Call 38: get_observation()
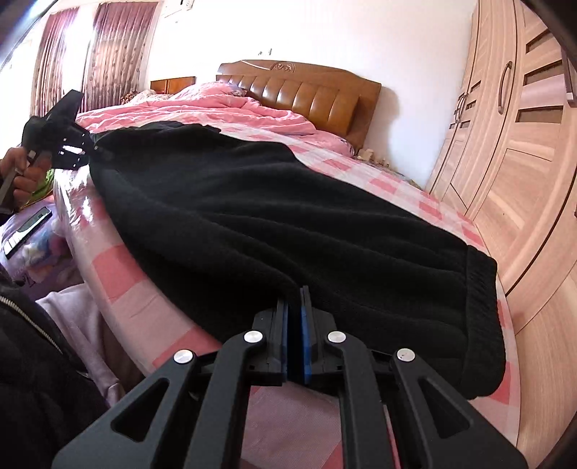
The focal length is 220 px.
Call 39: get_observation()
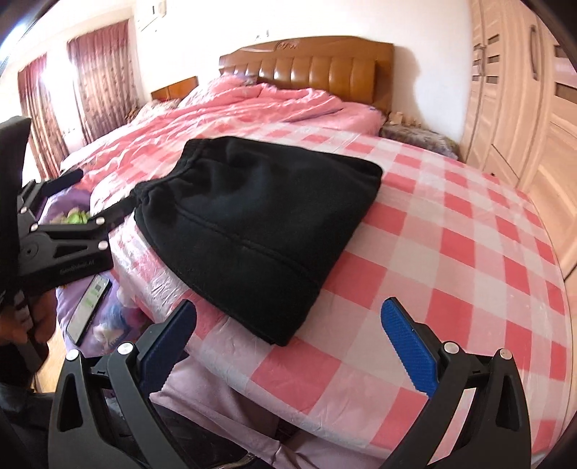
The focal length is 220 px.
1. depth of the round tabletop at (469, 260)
8.6 inches.
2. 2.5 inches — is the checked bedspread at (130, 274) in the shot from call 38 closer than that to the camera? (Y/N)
N.
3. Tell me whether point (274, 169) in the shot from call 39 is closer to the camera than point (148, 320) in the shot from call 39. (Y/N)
Y.
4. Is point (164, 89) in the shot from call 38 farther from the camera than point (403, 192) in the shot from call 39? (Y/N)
Y.
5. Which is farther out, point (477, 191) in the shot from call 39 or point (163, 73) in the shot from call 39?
Point (163, 73) in the shot from call 39.
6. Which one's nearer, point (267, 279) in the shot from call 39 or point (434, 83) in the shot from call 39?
Point (267, 279) in the shot from call 39.
